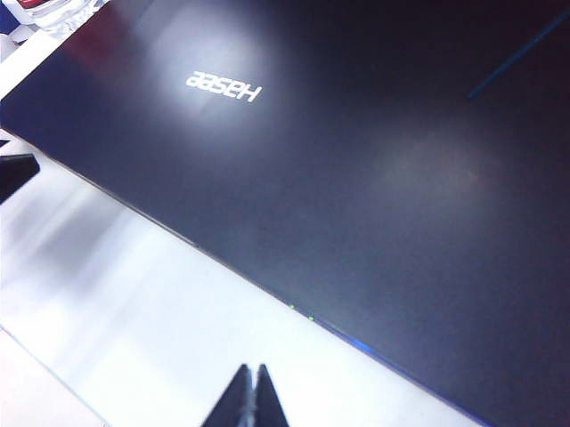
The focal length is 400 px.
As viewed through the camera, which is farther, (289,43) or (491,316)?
(289,43)

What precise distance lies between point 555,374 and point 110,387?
20.1cm

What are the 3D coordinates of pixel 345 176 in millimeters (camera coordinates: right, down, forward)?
(20, -13, 146)

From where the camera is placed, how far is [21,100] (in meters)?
0.251

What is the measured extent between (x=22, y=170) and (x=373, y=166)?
0.220 metres

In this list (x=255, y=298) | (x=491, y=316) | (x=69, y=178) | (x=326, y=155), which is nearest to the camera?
(x=491, y=316)

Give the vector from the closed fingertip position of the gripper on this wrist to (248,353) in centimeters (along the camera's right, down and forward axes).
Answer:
(-1.1, 3.2, 10.2)

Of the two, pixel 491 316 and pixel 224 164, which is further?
pixel 224 164

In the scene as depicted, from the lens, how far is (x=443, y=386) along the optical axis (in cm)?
10.0

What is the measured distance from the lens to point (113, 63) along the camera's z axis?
240 millimetres

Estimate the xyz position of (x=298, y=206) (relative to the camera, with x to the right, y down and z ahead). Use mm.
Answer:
(3, -2, 145)

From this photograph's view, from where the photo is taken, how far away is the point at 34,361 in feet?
0.768

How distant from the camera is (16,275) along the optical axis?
0.275 metres

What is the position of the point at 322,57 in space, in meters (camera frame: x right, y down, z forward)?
(0.015, -0.072, 0.189)

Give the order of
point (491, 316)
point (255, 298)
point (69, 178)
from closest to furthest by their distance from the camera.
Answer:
point (491, 316) → point (255, 298) → point (69, 178)

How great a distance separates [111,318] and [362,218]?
17.1 cm

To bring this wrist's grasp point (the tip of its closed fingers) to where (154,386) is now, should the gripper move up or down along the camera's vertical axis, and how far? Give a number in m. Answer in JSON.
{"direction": "down", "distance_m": 0.050}

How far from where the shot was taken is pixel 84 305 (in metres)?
0.245

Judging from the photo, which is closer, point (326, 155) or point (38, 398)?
point (326, 155)

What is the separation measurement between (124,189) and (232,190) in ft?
0.173

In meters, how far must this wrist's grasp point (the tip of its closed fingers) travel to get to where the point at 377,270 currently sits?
0.048

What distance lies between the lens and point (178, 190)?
16.7 centimetres

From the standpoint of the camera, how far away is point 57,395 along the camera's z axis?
21.8 centimetres

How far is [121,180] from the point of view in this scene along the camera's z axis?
0.181 m

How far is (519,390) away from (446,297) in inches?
1.06

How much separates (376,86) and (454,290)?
9.2 cm

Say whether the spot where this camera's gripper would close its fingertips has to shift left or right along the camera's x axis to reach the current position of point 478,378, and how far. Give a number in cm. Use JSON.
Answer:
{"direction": "right", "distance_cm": 5.5}
